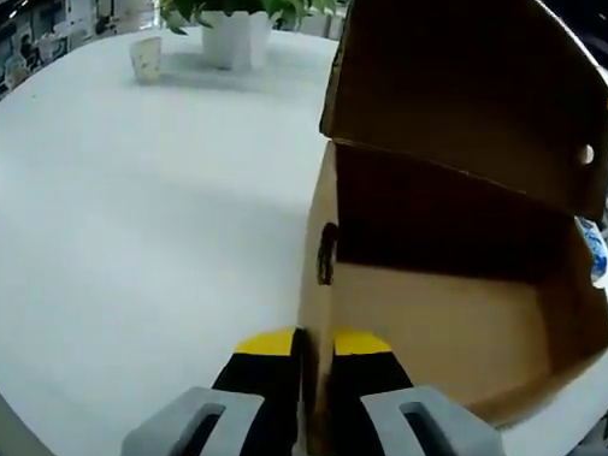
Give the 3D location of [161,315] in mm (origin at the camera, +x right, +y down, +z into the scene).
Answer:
(-97, 60, 150)

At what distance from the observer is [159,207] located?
203 millimetres

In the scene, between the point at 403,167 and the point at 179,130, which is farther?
the point at 179,130

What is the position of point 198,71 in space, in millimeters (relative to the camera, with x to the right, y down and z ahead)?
(-210, -309, 410)

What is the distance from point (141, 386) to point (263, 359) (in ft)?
0.366

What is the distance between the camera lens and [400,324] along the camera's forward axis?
0.565 feet

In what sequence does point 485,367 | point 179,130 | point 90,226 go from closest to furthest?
point 485,367
point 90,226
point 179,130

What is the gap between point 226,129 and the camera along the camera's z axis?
0.949 ft

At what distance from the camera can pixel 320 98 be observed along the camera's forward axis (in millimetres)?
388

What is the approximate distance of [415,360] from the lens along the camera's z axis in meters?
0.155

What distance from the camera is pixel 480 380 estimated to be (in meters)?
0.143

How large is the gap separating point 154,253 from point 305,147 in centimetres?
19.8

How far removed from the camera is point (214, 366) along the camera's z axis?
13.8 cm

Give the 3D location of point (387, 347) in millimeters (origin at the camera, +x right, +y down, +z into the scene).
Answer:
(31, 45, 86)

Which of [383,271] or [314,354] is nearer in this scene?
[314,354]

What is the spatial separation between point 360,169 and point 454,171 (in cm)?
6.8

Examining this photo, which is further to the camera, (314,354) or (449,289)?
(449,289)

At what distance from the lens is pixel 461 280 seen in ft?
0.660

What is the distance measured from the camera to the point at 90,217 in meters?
0.183

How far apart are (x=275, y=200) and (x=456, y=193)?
0.502 ft

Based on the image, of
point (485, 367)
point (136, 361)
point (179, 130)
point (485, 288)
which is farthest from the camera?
point (179, 130)

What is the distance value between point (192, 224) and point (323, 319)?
15.3 centimetres

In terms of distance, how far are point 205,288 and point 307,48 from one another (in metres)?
0.725
